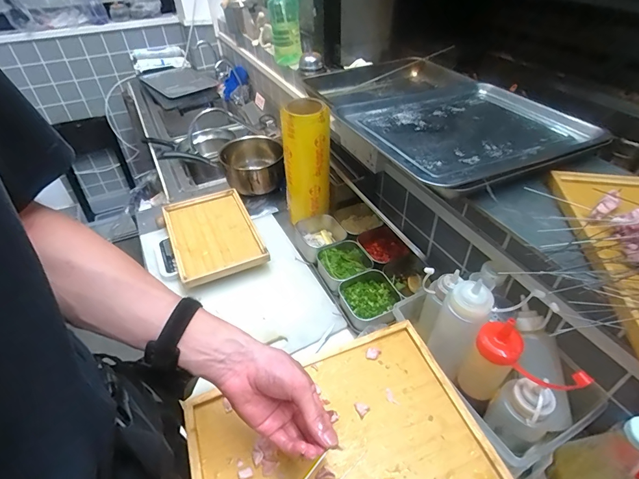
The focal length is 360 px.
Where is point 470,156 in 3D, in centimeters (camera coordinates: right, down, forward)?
(25.3, -14.0, 60.9)

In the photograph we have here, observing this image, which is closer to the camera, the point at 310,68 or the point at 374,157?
the point at 374,157

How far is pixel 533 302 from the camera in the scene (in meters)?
0.573

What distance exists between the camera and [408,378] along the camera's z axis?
54.2 cm

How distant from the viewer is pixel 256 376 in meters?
0.395

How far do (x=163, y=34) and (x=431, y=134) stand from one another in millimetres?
1770

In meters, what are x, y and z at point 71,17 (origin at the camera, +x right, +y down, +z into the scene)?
(-1.178, -1.055, 1.732)

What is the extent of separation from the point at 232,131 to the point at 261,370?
105.1 centimetres

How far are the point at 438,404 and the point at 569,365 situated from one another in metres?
0.224

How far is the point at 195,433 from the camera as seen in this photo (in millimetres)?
487

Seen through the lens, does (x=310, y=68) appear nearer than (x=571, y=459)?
No

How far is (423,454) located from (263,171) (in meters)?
0.763

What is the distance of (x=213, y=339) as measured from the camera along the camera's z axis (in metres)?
0.396

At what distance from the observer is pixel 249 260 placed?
804mm

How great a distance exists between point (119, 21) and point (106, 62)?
211mm

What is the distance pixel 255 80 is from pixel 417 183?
105.8cm

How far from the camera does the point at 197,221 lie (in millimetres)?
897

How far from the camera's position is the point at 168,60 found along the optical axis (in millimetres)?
1891

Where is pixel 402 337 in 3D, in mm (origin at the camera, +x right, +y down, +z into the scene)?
(133, 157, 585)

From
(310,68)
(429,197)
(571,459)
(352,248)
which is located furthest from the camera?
(310,68)

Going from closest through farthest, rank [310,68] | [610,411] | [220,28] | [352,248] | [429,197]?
[610,411], [429,197], [352,248], [310,68], [220,28]

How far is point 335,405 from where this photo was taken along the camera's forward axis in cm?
51.4

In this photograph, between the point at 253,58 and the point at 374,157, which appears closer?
the point at 374,157
